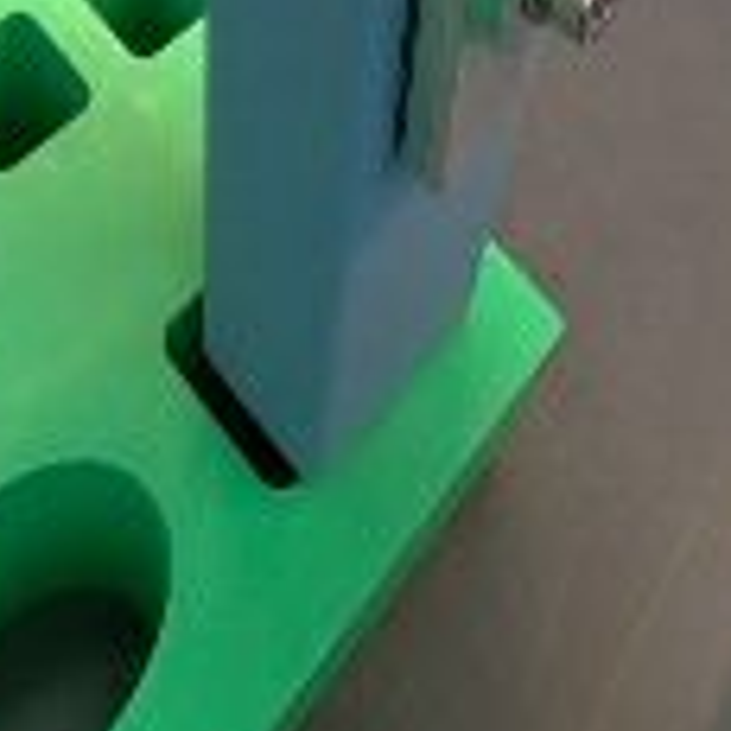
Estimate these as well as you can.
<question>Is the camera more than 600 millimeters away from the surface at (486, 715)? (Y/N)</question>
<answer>N</answer>
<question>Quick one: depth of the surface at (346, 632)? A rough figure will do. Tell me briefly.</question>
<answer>The surface at (346, 632) is at a depth of 189 millimeters.</answer>
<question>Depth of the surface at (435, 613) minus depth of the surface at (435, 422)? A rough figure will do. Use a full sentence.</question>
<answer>The depth of the surface at (435, 613) exceeds that of the surface at (435, 422) by 38 millimeters.</answer>
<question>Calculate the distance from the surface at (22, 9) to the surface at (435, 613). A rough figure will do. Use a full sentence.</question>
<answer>Measured in 3D, the distance from the surface at (22, 9) to the surface at (435, 613) is 141 millimeters.</answer>
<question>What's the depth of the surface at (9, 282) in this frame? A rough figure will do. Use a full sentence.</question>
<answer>From the lens, the surface at (9, 282) is about 190 millimeters away.</answer>
